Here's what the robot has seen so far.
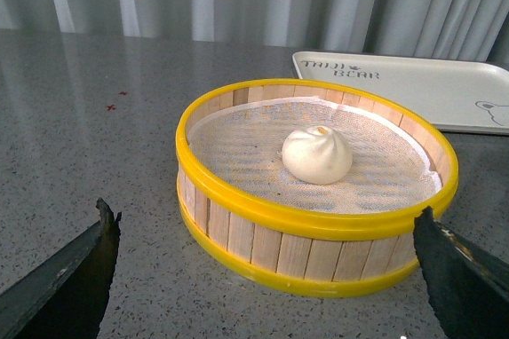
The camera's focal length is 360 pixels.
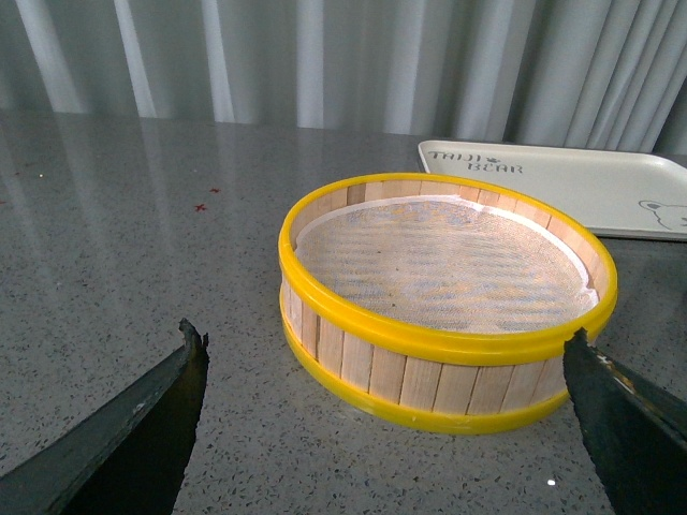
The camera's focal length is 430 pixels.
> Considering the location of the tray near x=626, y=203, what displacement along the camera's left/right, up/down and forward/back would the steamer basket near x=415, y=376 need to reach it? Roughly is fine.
right by 13in / up by 5in / forward by 13in
